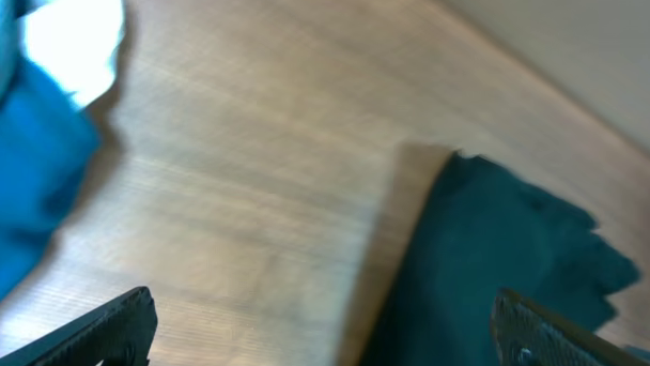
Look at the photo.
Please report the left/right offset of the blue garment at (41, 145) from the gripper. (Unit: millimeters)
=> With respect to the gripper tips, the lateral displacement of the blue garment at (41, 145) is 157 millimeters left.
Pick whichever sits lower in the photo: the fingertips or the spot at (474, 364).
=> In the photo, the spot at (474, 364) appears lower than the fingertips.
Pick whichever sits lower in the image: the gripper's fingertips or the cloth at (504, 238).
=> The gripper's fingertips are lower in the image.
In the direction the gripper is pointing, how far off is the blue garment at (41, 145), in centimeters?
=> The approach depth from the fingertips to the blue garment at (41, 145) is about 11 centimeters.
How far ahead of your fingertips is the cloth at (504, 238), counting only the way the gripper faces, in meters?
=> To be level with the cloth at (504, 238), the gripper must still advance 0.20 meters.
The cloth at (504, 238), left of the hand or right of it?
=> To center on the cloth at (504, 238), the arm must translate right.
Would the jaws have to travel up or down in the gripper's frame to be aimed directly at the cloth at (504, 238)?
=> To aim directly at the cloth at (504, 238), the end effector must shift, in its own frame, down.
